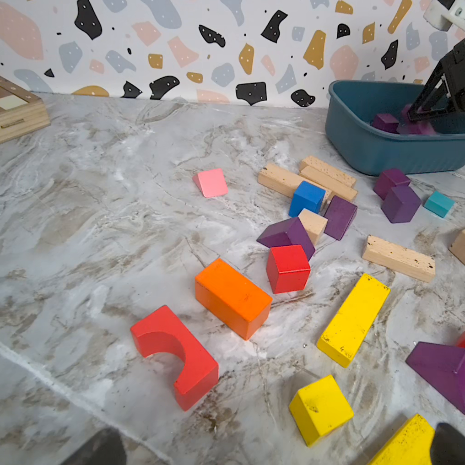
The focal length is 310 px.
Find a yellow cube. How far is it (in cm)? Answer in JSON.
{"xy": [321, 409], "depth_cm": 19.1}
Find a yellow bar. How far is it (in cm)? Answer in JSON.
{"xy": [345, 333], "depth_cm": 24.6}
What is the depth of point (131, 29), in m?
0.445
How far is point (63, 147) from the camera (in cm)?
34.6
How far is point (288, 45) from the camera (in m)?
0.516
